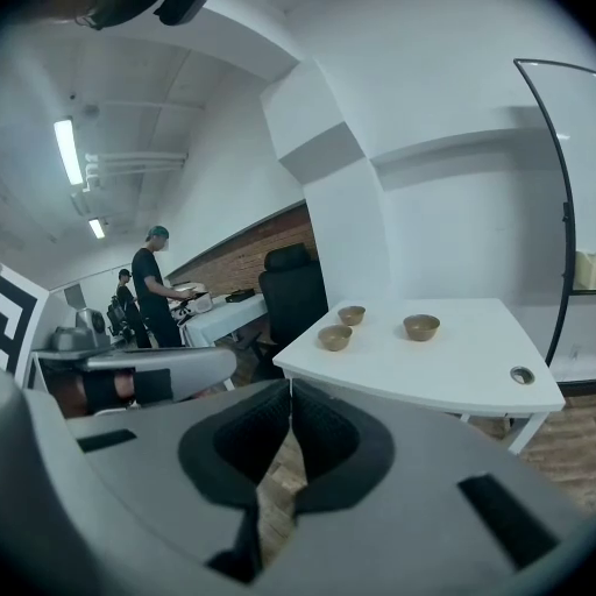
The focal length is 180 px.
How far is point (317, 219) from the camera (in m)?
0.975
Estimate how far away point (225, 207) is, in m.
1.604
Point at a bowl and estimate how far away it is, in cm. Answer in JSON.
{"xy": [335, 340], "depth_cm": 53.5}
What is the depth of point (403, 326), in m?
0.572
